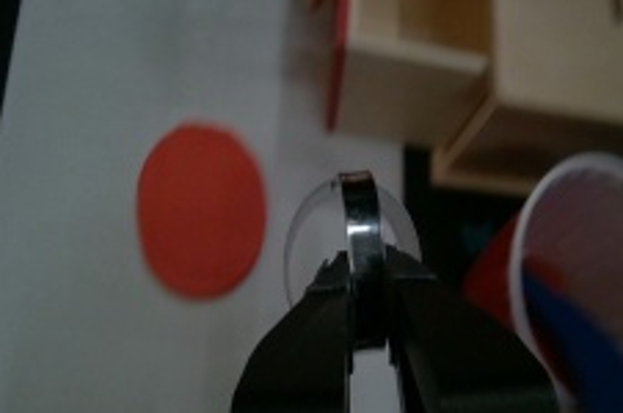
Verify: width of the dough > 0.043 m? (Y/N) Y.
